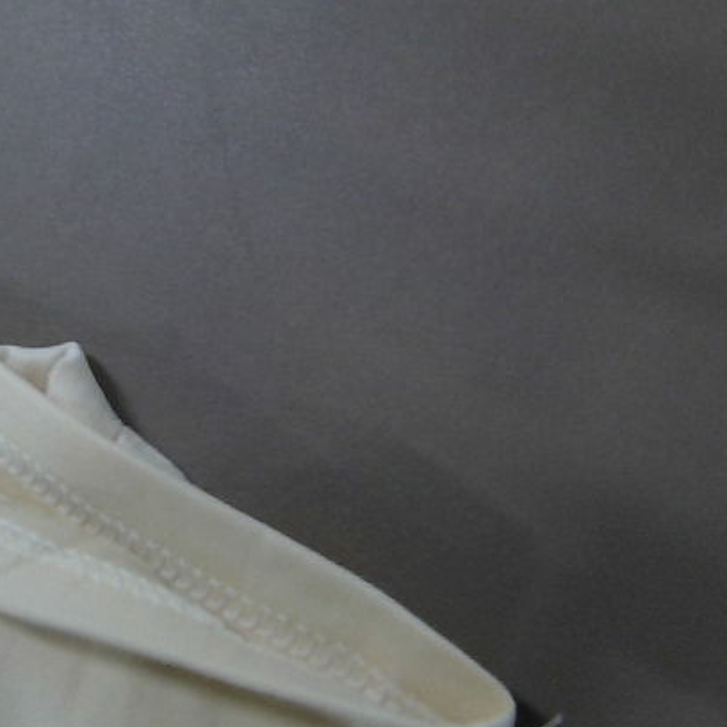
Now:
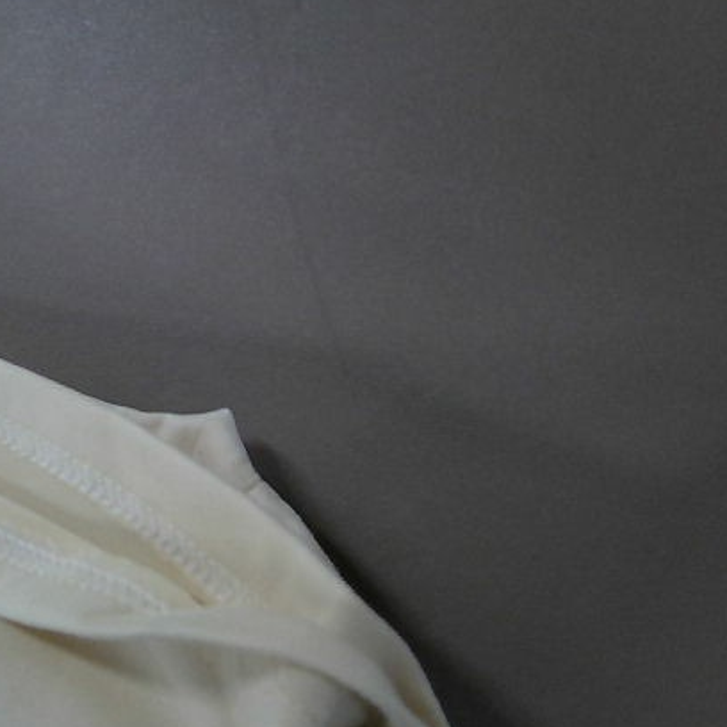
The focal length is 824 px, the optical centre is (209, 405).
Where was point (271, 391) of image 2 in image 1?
[169, 306]
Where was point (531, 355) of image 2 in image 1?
[477, 268]
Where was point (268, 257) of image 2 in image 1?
[172, 143]
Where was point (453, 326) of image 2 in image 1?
[385, 231]
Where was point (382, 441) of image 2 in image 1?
[293, 369]
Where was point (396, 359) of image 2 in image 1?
[316, 270]
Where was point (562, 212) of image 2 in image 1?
[526, 90]
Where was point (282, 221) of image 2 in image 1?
[191, 100]
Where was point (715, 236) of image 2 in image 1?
[716, 120]
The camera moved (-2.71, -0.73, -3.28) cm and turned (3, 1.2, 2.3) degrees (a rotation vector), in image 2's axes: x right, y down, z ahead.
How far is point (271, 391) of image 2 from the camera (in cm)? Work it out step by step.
Match in image 1: (169, 306)
Lens distortion: small
With the camera's turn undone = (169, 306) rotated by (-3, -1.2, -2.3) degrees = (149, 351)
Disparity in x = 149 − 271 = -122 px
Pixels from centre = 149 − 209 = -60 px
Depth = (focal length × move right − pixels from centre × move ahead) ÷ disparity = (824 × (-2.71) − (-60) × (-3.28)) ÷ (-122) = (-2233.04 − 196.8) ÷ (-122) = -2429.84 ÷ (-122) = 19.9 cm
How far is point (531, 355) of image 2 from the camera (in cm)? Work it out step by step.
Match in image 1: (477, 268)
Lens distortion: small
With the camera's turn undone = (477, 268) rotated by (-3, -1.2, -2.3) degrees = (451, 303)
Disparity in x = 451 − 531 = -80 px
Pixels from centre = 451 − 209 = 242 px
Depth = (focal length × move right − pixels from centre × move ahead) ÷ disparity = (824 × (-2.71) − 242 × (-3.28)) ÷ (-80) = (-2233.04 − (-793.76)) ÷ (-80) = -1439.28 ÷ (-80) = 18.0 cm
